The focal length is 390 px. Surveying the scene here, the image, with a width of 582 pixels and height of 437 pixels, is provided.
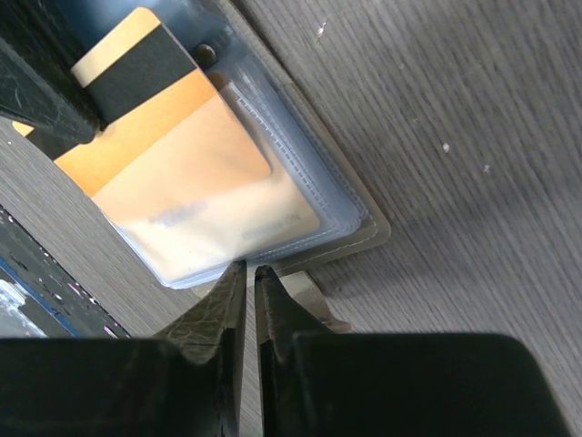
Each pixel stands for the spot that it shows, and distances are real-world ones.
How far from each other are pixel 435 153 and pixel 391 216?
0.03m

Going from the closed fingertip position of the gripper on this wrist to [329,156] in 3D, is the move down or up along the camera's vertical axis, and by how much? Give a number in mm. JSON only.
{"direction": "up", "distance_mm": 38}

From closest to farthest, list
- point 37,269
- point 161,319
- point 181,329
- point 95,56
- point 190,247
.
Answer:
point 181,329 < point 95,56 < point 190,247 < point 161,319 < point 37,269

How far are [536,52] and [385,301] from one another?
0.301 ft

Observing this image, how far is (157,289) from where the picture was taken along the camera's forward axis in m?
0.20

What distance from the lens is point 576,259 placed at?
11.4 cm

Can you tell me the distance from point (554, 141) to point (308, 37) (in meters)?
0.07

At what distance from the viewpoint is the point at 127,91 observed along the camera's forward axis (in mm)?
111

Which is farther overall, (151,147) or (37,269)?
(37,269)

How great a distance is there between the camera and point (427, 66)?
0.10m

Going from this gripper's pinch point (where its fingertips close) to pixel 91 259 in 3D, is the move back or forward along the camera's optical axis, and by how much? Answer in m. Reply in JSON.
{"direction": "forward", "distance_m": 0.065}

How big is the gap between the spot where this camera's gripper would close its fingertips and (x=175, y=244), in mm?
30

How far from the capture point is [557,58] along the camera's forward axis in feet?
0.29

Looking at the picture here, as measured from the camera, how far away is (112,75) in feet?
0.35

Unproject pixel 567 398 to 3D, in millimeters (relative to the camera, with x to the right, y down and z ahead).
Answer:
(98, 64, 146)

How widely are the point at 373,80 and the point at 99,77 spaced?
7.6 centimetres

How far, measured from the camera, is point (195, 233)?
0.465ft

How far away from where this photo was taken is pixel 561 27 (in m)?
0.09

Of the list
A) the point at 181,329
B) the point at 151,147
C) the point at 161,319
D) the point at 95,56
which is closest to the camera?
the point at 181,329

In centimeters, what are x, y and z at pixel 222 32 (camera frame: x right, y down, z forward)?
(-1.9, -5.0, 10.6)

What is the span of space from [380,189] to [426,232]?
0.02 m

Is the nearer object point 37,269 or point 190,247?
point 190,247

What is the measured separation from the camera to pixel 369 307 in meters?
0.15

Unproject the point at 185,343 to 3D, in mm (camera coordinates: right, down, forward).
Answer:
(-20, 24, 73)

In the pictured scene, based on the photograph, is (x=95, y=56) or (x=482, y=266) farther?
(x=482, y=266)

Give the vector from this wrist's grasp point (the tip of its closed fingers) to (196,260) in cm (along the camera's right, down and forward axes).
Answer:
(-2.1, -0.4, 0.1)
